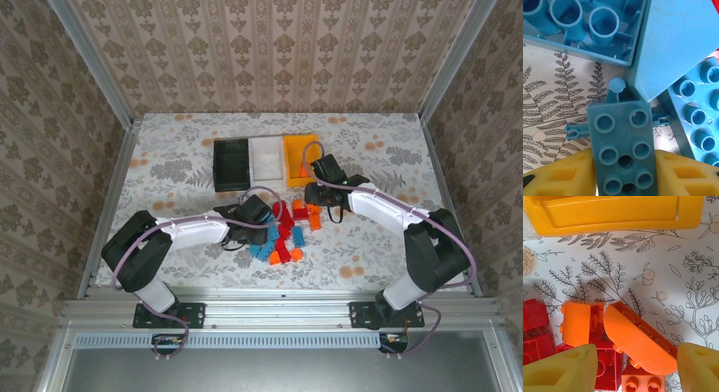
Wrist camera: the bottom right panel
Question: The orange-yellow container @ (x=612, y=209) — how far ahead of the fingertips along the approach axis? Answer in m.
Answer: 0.077 meters

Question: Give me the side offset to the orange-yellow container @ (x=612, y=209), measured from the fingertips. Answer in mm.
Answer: left by 16 millimeters

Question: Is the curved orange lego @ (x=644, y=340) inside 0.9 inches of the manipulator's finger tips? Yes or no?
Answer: no

